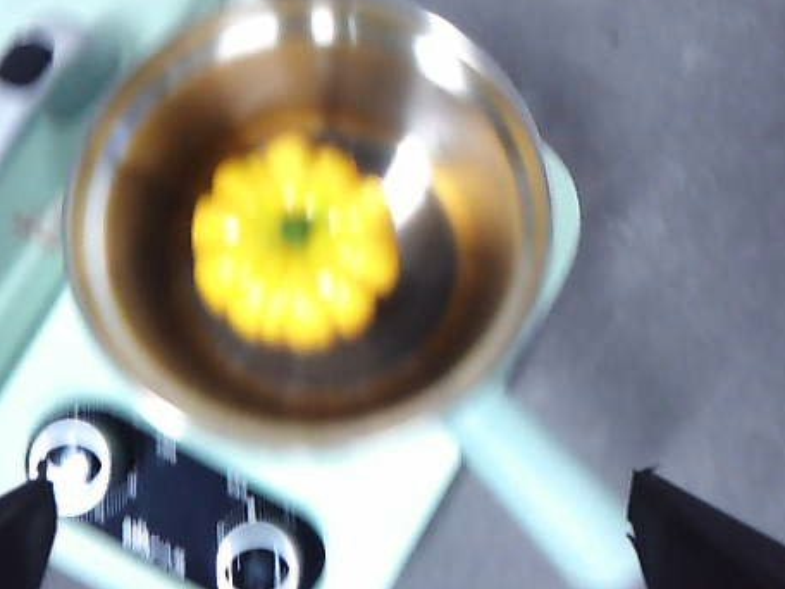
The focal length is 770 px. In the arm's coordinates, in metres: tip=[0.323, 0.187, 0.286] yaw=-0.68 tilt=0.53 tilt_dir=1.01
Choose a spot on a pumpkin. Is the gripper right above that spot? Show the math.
Pumpkin: at (296, 240)
Spot straight below the gripper: (373, 459)
Gap right in the picture ≈ -0.026 m
Gap up in the picture ≈ 0.080 m
Picture right, in the arm's axes = (cos(yaw), sin(yaw)) = (cos(-0.68), sin(-0.68)) = (0.778, -0.629)
Picture up, in the arm's axes = (-sin(yaw), cos(yaw)) = (0.629, 0.778)
Move = gap right * picture right + gap up * picture up = -0.026 * (0.778, -0.629) + 0.080 * (0.629, 0.778) = (0.030, 0.079) m
Goal = tip + move = (0.323, 0.187) + (0.030, 0.079) = (0.353, 0.266) m
Distance to move = sqrt(0.030^2 + 0.079^2) = 0.085 m
Lined up (within 0.02 m)? 0.085 >= 0.02, so no
